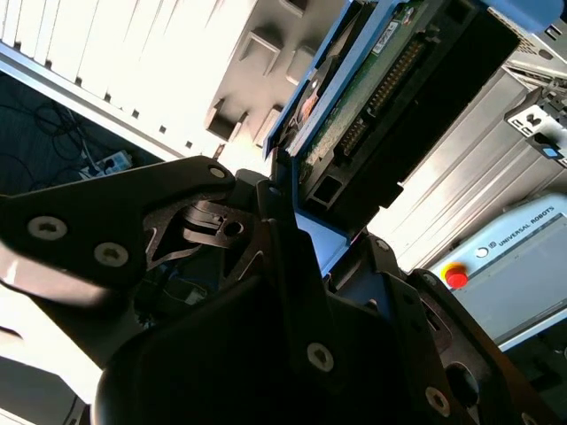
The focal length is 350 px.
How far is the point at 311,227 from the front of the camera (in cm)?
13.2

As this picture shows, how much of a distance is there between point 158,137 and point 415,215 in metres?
0.386

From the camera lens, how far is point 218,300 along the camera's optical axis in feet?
0.249

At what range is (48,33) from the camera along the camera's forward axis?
0.423 meters

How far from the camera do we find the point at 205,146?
1.594 ft

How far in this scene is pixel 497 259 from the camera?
50.4 cm

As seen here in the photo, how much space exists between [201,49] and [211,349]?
0.428m

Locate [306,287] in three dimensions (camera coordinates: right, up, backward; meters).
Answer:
(0.006, -0.018, -0.084)

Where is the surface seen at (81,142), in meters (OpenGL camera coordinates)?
(-0.792, 0.271, -1.374)

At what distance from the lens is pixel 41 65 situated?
44.2 centimetres

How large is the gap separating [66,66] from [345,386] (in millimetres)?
520

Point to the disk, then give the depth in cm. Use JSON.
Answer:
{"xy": [390, 80], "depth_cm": 11.3}

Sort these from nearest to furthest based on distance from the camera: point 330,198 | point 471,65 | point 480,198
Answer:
point 471,65, point 330,198, point 480,198

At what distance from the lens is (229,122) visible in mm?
454

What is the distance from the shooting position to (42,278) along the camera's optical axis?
0.209 feet

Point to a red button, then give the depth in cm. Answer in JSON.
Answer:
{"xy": [456, 277], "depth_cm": 49.8}

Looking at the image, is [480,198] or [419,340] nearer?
[419,340]

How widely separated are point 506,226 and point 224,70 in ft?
1.399

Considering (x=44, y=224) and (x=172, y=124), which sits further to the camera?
(x=172, y=124)
